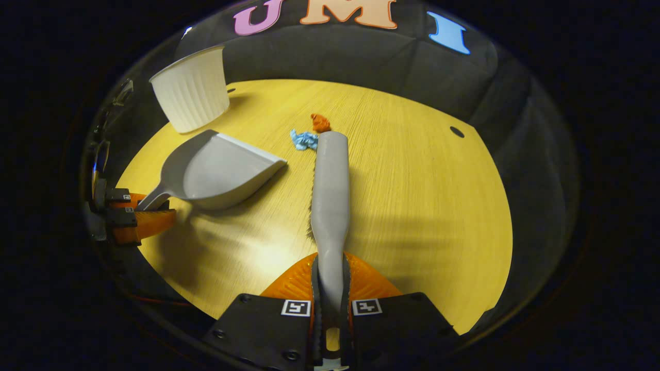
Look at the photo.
Find out if the dustpan near <221, 172> is farther than 42 centimetres from the camera
(yes/no)
no

Compare the depth of point <199, 278> and point <383, 139>. Which is farther?
point <383, 139>

Please determine whether point <357, 117> is closer to the camera than point <347, 318>. (yes/no)
no

In this picture, how far from the camera is point <339, 279>? Answer in centimeters.
~10.3 centimetres

What's the z-distance of point <206, 266> from the camera? Answer in centimeters.
~15.2 centimetres

What is the true 3D distance from point <339, 279> to the dustpan near <221, 172>? Answer in centimeters.
~23.0 centimetres

Give an estimate of the distance between point <278, 310> and point <347, 318>. Answer in centimeters.
~3.2 centimetres

